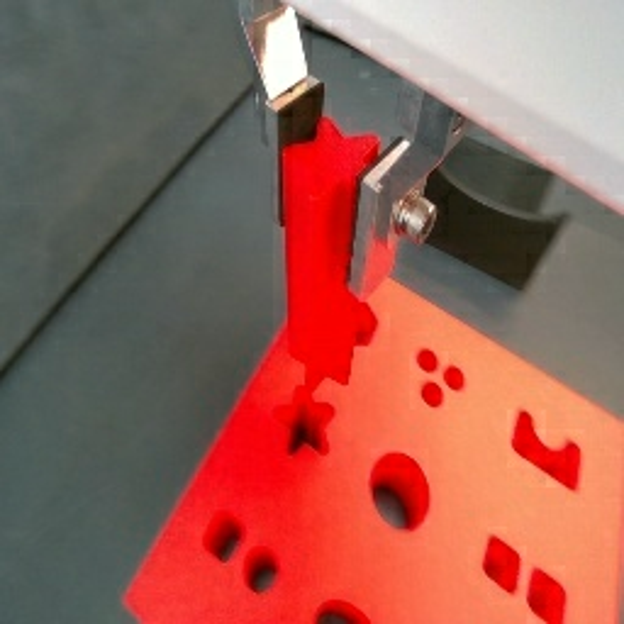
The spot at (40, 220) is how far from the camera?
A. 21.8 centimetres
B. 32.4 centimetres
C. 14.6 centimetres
B.
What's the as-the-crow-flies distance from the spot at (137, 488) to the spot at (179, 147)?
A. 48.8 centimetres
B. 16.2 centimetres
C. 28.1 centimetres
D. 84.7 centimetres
C.
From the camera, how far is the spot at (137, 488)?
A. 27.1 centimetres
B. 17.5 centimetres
A.
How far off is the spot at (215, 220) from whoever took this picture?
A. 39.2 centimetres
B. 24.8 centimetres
A.
